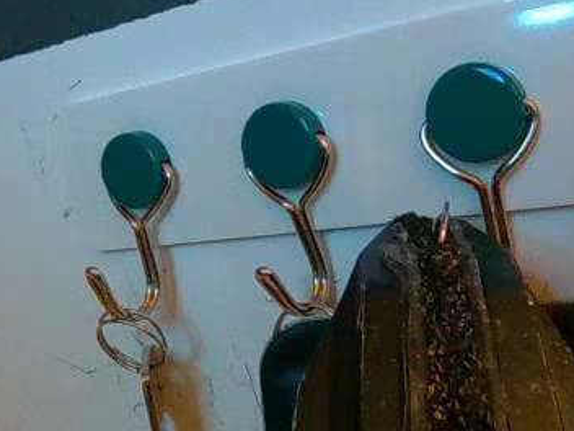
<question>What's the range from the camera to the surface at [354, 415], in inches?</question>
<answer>Its depth is about 2.8 in.</answer>
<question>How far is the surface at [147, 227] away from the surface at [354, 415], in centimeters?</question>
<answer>Roughly 10.9 cm.</answer>
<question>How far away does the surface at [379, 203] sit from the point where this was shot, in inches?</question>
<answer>Roughly 5.3 in.</answer>
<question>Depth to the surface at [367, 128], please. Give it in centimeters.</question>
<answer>13.1 cm or so.</answer>
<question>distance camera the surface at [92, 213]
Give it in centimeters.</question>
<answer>About 18.2 cm from the camera.</answer>
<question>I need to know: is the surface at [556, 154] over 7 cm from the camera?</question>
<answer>Yep</answer>
